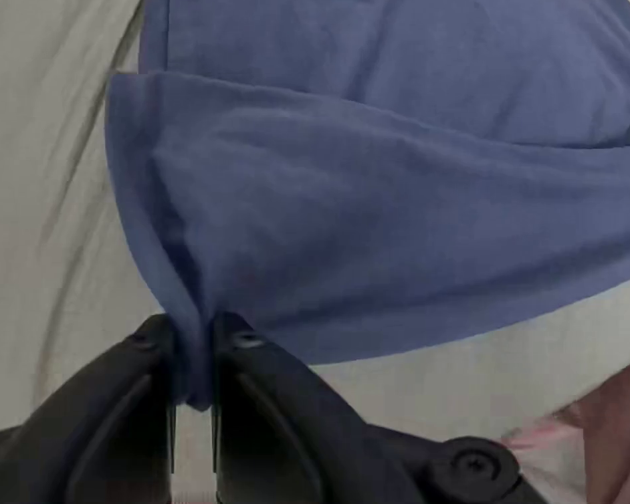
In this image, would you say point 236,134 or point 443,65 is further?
point 443,65

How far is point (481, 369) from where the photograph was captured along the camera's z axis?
205mm

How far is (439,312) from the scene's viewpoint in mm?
192

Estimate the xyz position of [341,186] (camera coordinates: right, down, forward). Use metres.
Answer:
(0.013, -0.030, 0.178)

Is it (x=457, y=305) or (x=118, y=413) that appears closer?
(x=118, y=413)

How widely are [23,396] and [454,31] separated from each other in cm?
34.4

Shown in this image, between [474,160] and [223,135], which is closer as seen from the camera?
[223,135]

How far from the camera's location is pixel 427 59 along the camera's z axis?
0.226 meters

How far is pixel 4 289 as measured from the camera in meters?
0.137

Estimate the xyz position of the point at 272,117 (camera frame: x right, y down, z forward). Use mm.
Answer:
(-19, -64, 173)

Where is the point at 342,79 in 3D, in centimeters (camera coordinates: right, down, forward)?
(2.0, -9.7, 20.5)

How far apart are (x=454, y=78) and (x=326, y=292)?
0.163 metres

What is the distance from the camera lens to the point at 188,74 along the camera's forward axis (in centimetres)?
16.1

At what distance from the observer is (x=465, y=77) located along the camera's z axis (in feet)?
0.755

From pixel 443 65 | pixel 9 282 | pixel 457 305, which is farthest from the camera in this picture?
pixel 443 65

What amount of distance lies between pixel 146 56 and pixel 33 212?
0.347 feet

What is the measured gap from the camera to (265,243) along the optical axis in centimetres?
16.4

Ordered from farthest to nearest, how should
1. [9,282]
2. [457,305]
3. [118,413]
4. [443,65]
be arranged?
1. [443,65]
2. [457,305]
3. [9,282]
4. [118,413]

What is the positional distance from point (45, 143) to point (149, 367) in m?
0.145

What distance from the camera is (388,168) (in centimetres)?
18.5

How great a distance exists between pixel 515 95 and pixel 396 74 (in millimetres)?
97

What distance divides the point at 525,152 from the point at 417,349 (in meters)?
0.137

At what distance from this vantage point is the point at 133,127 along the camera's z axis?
0.502 feet
